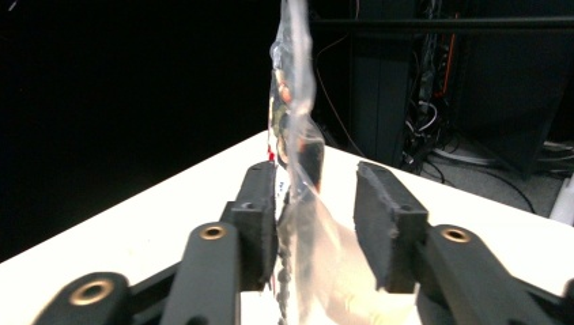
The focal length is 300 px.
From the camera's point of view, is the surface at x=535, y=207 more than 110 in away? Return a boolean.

false

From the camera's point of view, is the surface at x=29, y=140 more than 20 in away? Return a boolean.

true

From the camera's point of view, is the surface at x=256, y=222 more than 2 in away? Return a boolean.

true

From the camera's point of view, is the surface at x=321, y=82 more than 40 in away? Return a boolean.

true

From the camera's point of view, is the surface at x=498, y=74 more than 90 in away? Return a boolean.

false

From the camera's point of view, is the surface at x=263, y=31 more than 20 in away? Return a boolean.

true

